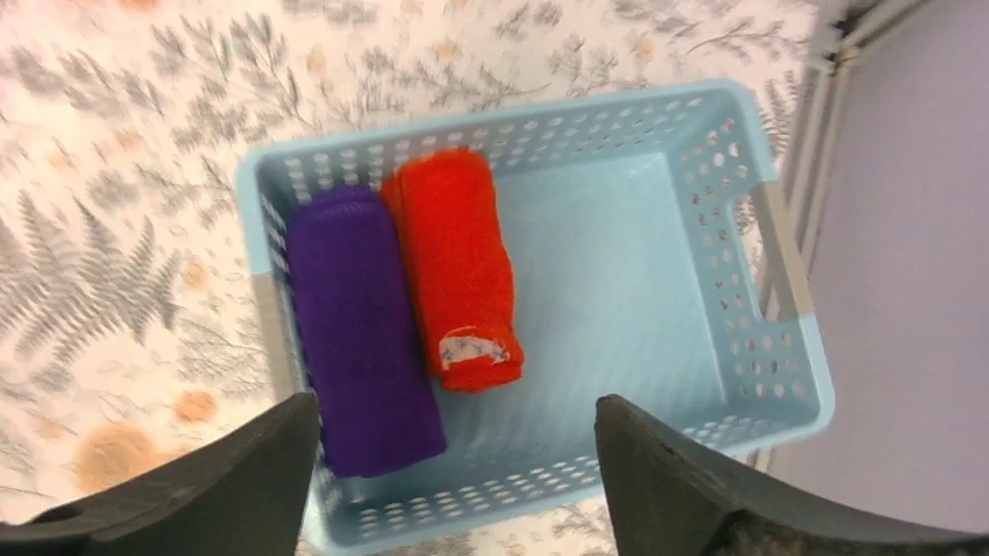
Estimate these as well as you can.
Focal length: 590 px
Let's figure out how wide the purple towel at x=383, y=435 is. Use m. 0.060
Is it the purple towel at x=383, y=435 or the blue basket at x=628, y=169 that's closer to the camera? purple towel
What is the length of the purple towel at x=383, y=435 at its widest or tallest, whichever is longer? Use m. 0.149
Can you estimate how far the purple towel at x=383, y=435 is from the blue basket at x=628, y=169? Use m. 0.256
